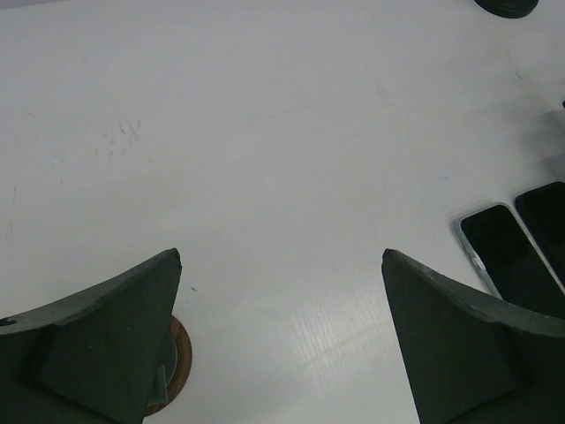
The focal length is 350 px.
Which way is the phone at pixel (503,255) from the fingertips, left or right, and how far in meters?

right 0.242 metres

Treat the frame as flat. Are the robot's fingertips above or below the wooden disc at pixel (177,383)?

above

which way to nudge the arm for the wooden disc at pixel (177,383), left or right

left

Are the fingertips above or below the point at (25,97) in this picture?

below

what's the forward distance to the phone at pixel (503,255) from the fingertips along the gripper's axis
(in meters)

0.125 metres

